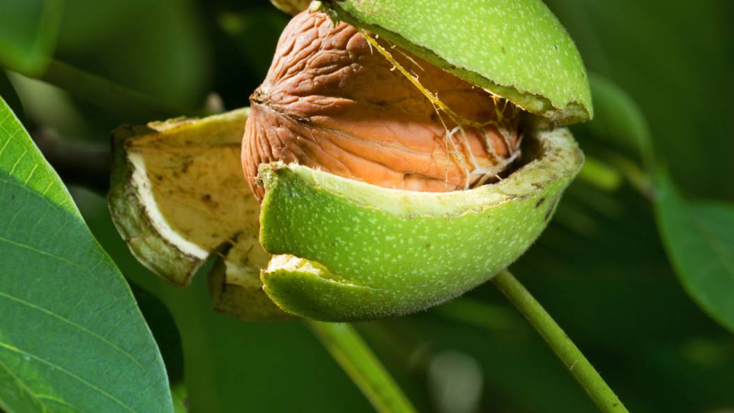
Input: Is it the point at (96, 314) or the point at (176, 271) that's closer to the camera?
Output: The point at (96, 314).
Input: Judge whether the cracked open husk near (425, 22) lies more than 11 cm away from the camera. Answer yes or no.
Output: Yes.
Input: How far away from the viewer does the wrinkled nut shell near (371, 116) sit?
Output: 21.7 cm.
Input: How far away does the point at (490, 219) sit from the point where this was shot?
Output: 20.2 cm.
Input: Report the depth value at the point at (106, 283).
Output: 19.4 cm.
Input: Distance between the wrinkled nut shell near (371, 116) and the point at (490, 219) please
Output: 2.6 cm.
